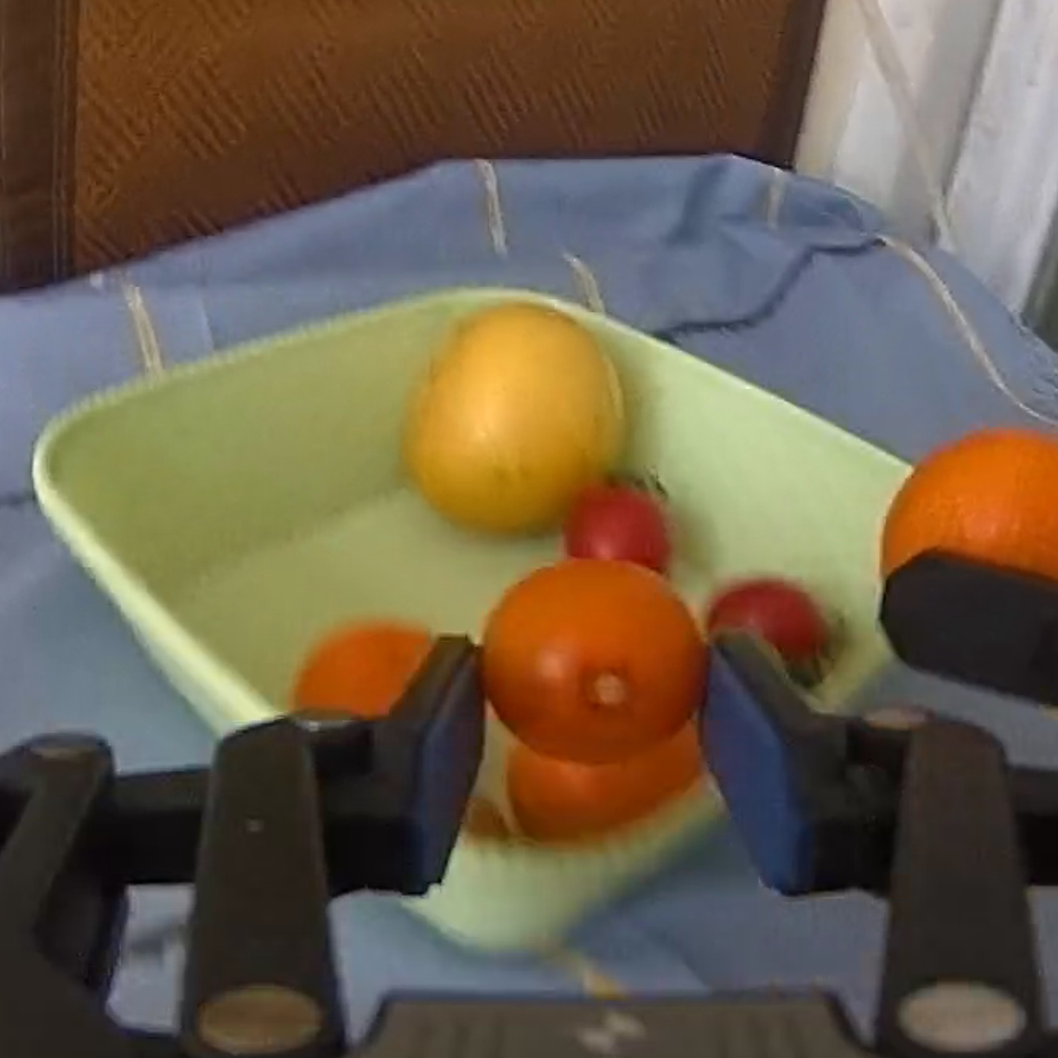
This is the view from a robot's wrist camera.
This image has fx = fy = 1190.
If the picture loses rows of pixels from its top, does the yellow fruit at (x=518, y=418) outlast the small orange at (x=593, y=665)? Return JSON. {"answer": "no"}
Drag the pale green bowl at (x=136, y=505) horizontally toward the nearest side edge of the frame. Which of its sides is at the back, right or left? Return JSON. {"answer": "right"}
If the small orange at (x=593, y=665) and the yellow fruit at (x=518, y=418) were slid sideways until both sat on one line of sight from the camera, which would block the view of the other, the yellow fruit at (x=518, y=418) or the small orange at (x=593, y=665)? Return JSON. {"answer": "the small orange"}
